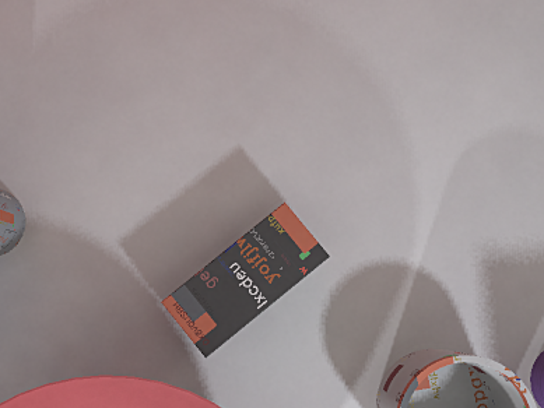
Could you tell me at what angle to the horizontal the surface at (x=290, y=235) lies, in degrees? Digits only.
0
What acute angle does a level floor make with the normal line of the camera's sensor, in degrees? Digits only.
80
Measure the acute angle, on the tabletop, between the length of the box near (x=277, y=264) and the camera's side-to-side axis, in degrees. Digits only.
39
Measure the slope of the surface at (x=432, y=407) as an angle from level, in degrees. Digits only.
0
